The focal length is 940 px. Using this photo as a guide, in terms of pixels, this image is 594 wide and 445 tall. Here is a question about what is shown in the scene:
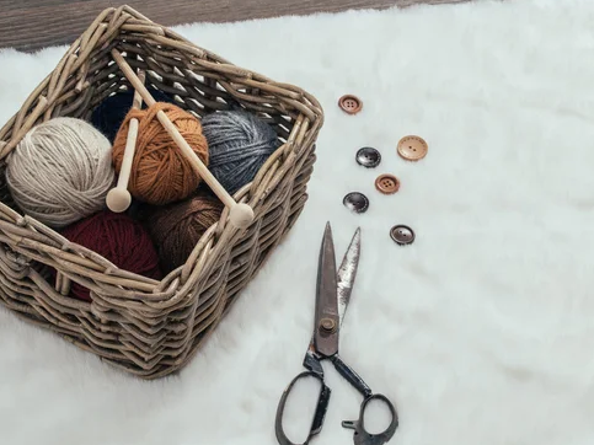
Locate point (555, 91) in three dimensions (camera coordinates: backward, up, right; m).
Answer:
(-1.34, 0.19, 0.37)

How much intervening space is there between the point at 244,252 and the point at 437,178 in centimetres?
32

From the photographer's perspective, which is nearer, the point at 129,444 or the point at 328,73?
the point at 129,444

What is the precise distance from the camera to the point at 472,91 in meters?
1.32

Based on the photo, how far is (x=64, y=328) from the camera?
1.02m

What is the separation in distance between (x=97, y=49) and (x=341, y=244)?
37 centimetres

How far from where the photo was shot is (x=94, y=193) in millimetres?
966

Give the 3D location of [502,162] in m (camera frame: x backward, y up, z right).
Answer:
(-1.25, 0.08, 0.27)

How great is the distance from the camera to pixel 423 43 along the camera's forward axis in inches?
54.1

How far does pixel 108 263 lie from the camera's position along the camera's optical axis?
0.88 metres

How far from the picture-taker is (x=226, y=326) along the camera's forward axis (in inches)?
42.0

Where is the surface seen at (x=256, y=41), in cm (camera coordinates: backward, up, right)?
(-135, 26, -6)

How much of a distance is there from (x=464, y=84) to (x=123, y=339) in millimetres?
642

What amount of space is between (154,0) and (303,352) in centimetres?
66

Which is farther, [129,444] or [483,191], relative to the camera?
[483,191]

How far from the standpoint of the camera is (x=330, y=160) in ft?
4.02

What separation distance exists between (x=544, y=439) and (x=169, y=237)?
0.46m

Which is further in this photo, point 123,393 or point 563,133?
point 563,133

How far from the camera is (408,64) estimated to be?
52.9 inches

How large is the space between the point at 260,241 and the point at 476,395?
30 centimetres

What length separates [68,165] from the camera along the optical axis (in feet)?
3.12
